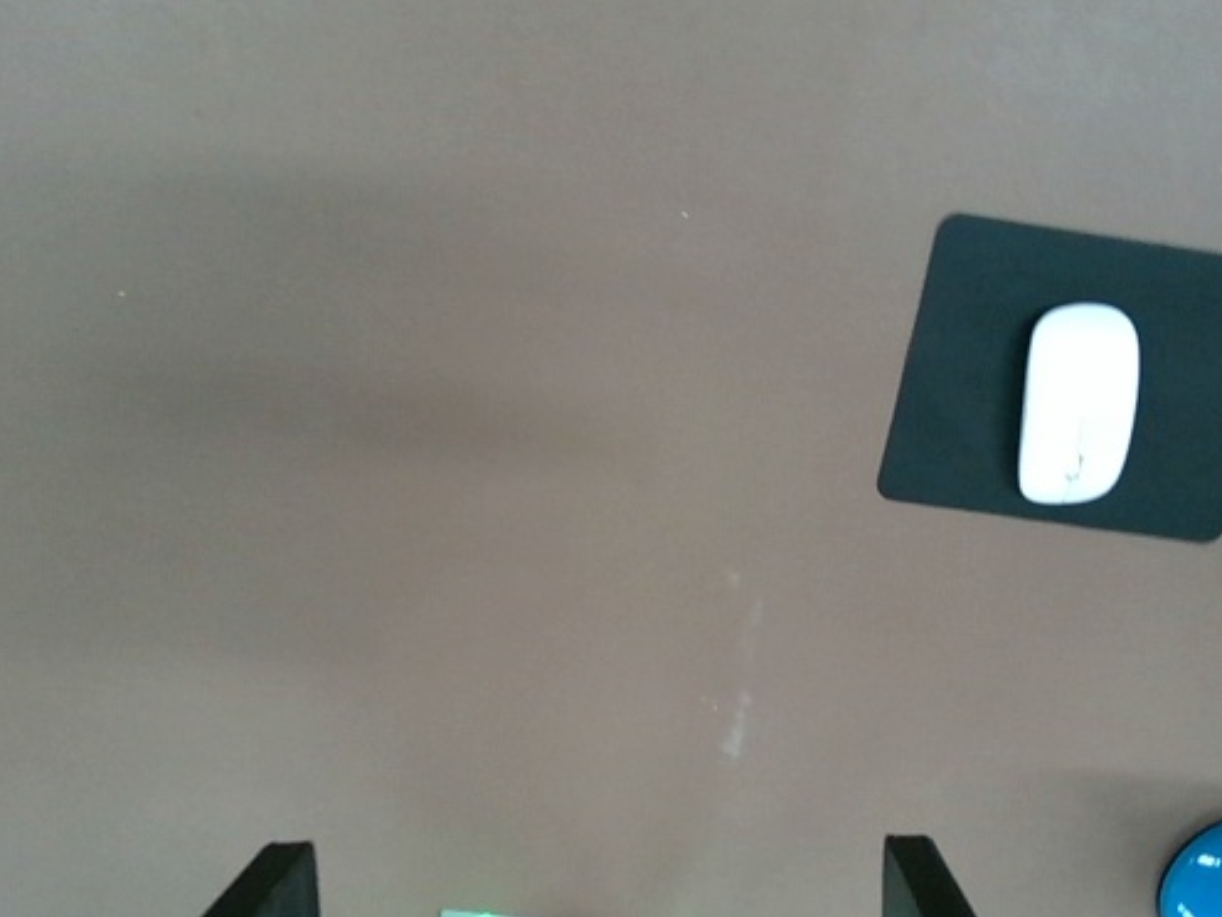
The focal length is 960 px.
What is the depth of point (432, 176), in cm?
48.6
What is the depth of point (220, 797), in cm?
65.4
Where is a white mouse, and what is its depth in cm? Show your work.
Location: (1082, 370)
Edge pixels: (1070, 504), (1088, 305)
Size in the image = √((1088 - 1070)² + (504 - 305)²) = 200 px
True size ≈ 10.9 cm
Depth = focal length · true size / size in the image = 960 · 10.9 / 200 = 52.3 cm
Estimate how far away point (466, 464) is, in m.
0.549
